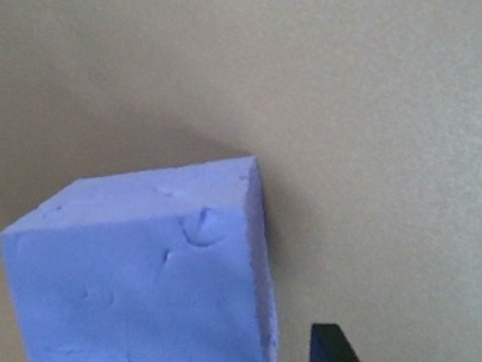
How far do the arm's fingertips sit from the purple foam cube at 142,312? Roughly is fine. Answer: 0.04 m.
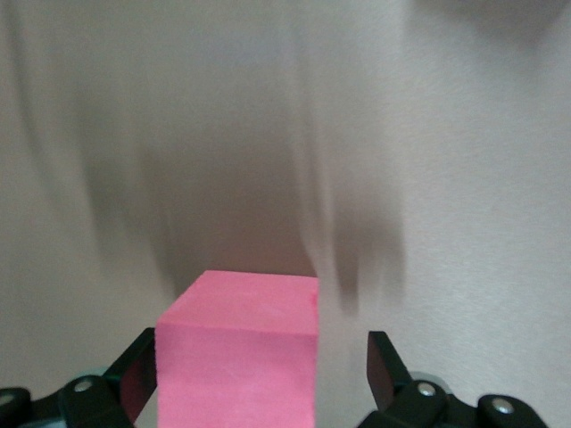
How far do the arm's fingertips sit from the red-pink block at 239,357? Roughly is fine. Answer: 0.04 m.
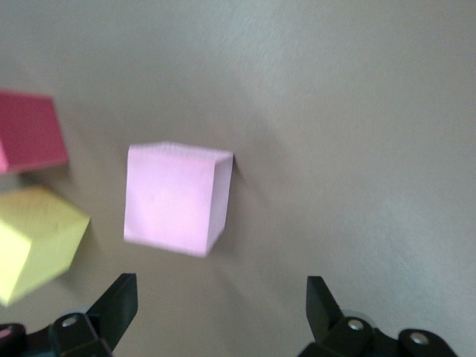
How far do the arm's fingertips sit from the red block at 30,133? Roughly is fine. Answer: 0.20 m.
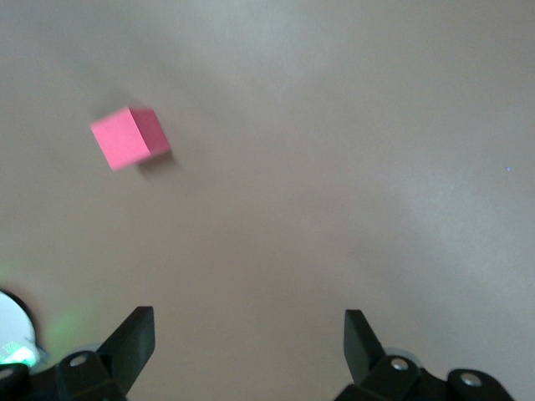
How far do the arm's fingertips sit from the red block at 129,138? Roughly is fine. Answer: 0.33 m.
